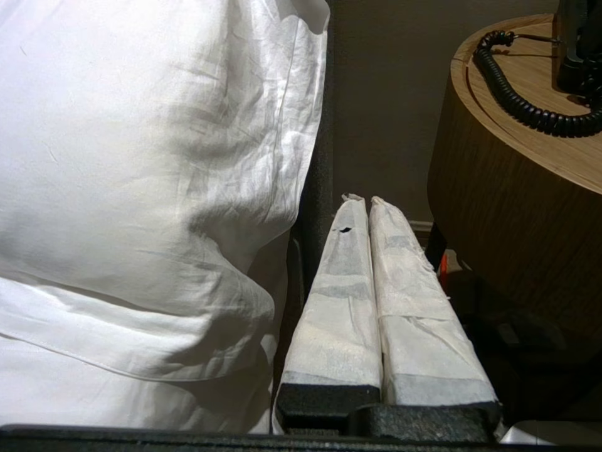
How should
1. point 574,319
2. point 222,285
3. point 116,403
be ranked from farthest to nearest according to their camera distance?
point 574,319 → point 222,285 → point 116,403

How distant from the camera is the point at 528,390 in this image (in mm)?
716

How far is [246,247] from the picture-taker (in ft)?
1.04

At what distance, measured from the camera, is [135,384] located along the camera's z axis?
22.5 centimetres

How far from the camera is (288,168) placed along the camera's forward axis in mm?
353

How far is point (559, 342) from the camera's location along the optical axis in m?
0.76

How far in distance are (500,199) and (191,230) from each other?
10.27 inches

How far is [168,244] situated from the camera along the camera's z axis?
23.9cm

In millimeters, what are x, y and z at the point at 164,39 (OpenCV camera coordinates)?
(-94, -129, 288)

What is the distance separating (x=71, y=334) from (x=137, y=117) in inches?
5.14

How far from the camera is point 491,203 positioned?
0.36 metres

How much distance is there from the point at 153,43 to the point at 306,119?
136 mm

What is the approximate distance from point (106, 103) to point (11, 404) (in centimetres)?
17.2

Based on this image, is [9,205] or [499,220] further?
[499,220]

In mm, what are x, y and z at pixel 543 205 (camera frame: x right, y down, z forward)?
(194, -16, 309)

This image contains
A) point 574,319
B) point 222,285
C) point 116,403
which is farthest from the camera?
point 574,319

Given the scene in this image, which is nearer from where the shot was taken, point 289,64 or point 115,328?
point 115,328

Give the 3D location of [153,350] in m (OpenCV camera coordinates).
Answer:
(-0.083, 0.070, 0.233)

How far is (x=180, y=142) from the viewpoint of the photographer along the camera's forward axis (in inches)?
10.35

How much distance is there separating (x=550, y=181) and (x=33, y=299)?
0.36 metres

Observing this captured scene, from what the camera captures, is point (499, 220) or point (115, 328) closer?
point (115, 328)

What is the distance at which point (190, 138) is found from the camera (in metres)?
0.27

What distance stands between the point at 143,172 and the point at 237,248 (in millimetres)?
91
